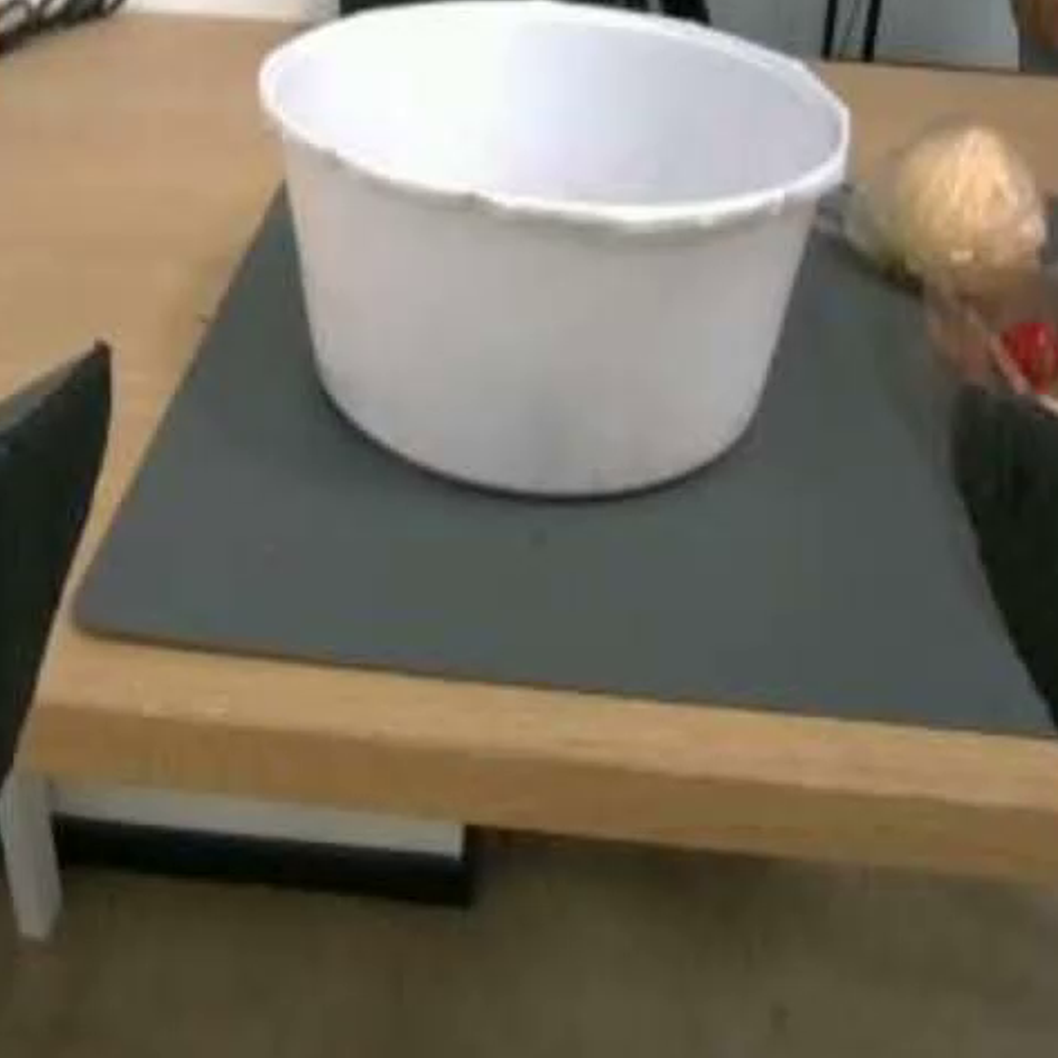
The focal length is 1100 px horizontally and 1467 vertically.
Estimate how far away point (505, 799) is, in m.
0.322
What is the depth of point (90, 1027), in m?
1.143
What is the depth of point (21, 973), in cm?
118.8
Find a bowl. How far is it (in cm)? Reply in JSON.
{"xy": [550, 245], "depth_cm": 34.0}
